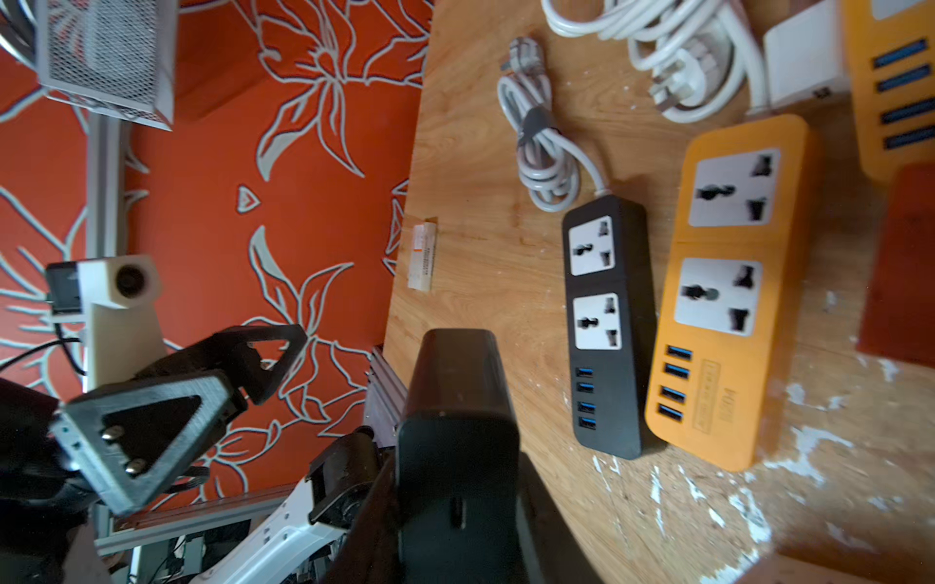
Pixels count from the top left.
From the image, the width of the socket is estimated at 1.2 in.
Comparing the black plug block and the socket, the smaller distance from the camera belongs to the black plug block.
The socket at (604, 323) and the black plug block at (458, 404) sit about 6.9 in from each other.
